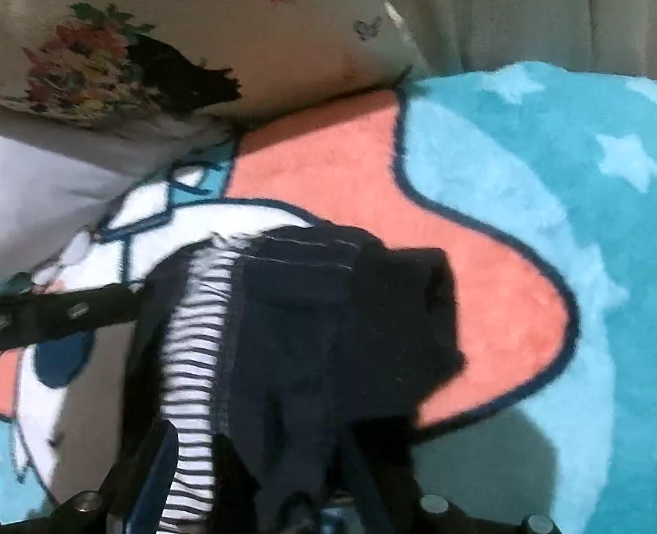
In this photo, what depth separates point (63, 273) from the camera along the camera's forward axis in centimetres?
31.9

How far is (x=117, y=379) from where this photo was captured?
226 millimetres

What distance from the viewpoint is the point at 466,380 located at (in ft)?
0.519

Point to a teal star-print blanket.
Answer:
(633,273)

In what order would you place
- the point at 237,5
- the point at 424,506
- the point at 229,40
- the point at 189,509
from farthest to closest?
1. the point at 229,40
2. the point at 237,5
3. the point at 189,509
4. the point at 424,506

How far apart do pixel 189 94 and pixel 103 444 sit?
25.4 cm

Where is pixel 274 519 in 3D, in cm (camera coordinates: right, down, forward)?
(-1.8, 10.0, 12.6)

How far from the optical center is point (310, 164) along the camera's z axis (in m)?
0.256

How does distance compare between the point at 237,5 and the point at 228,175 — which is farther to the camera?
the point at 228,175

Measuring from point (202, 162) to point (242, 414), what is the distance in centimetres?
23.3

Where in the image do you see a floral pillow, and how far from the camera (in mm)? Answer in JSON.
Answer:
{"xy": [140, 15], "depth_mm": 163}

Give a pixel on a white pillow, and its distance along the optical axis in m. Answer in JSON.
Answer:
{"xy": [16, 200], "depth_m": 0.251}

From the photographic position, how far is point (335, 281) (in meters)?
0.156

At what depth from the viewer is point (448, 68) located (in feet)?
0.907

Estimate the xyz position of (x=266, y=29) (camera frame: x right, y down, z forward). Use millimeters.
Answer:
(-30, -149, 200)

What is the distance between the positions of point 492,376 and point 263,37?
0.226 meters

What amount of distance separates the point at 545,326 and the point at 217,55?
0.785 ft

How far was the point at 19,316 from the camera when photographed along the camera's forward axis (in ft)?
0.301

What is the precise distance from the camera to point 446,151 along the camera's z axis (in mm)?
226

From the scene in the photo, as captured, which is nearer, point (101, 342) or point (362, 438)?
point (362, 438)
